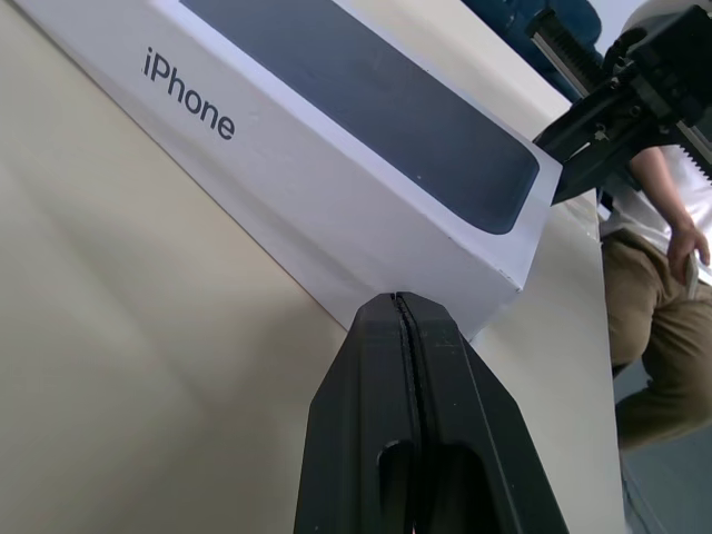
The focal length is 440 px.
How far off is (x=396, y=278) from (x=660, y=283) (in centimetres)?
103.4

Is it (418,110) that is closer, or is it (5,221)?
(5,221)

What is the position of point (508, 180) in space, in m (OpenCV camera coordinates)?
(0.043, -0.026, 0.124)

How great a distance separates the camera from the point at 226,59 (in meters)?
0.10

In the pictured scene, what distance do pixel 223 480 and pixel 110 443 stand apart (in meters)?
0.02

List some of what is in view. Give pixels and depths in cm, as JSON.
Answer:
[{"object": "white box", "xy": [367, 239], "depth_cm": 10.0}]

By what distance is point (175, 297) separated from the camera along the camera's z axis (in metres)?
0.10

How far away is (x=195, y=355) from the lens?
9.2cm

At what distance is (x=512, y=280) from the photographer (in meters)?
0.09

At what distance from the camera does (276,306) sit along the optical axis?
10.9 cm

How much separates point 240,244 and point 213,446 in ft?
0.17

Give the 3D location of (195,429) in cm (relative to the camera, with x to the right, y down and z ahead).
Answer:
(-3.1, 3.1, 8.4)

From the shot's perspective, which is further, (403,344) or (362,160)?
(362,160)

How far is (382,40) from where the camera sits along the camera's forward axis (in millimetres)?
156

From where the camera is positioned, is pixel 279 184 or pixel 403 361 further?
pixel 279 184

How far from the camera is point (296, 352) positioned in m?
0.10

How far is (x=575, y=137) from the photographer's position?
178 millimetres

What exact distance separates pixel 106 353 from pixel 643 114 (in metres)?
0.20
